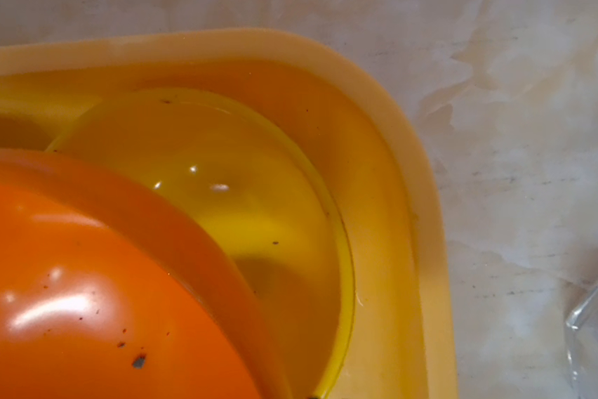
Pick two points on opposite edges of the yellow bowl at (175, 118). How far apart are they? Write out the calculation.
Physical size: about 9.5 cm
Edge pixels: (121, 95), (350, 327)
Size in the image = sqrt((350 - 121)^2 + (327 - 95)^2) = 326 px
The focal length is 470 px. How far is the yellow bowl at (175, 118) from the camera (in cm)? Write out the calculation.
Depth = focal length * physical size / size in the image = 470 * 9.5 / 326 = 13.7 cm
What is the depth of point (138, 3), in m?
0.205
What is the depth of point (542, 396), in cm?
18.4
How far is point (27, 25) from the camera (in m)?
0.216
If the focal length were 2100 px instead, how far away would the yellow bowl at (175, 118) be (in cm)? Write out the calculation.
Depth = focal length * physical size / size in the image = 2100 * 9.5 / 326 = 61.2 cm
